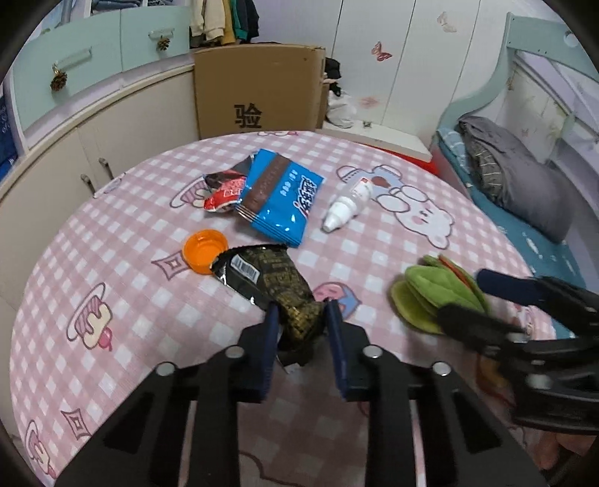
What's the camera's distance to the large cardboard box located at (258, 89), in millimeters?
approximately 635 millimeters
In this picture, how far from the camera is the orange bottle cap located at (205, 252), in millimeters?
approximately 146 millimeters
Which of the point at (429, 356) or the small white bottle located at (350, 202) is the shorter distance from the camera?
the point at (429, 356)
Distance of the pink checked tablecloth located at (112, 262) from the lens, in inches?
approximately 5.4 inches
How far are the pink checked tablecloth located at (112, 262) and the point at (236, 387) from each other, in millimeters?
approximately 154 millimeters
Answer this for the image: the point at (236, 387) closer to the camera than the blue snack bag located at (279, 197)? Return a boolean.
true
